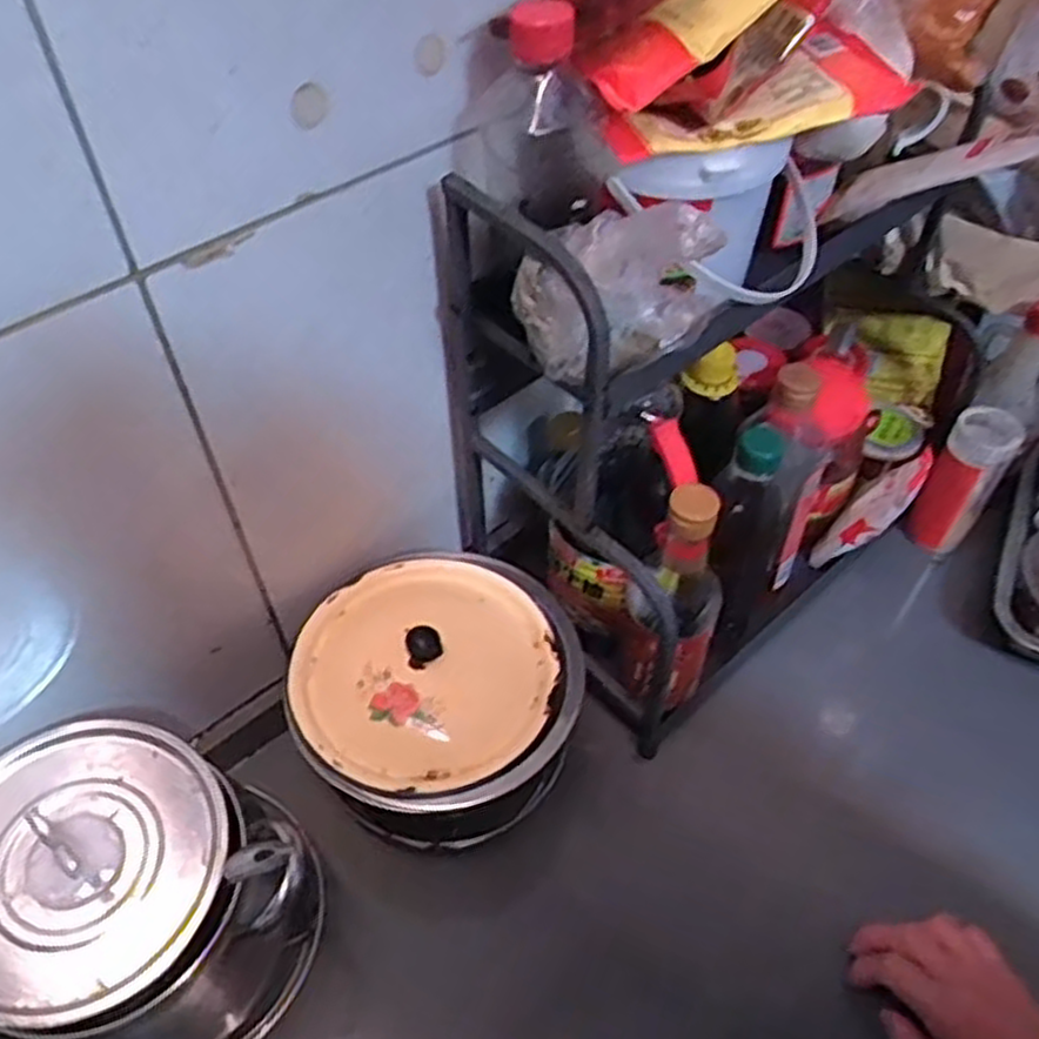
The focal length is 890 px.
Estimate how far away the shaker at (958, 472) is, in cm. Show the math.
Edges: (1003, 409), (920, 548)
Actual span ≈ 14.7 cm
Span in pixels = √((1003 − 920)² + (548 − 409)²) = 162 px
Distance from the camera = focal length × actual span ÷ span in pixels = 890 × 14.7 ÷ 162 = 80.8 cm
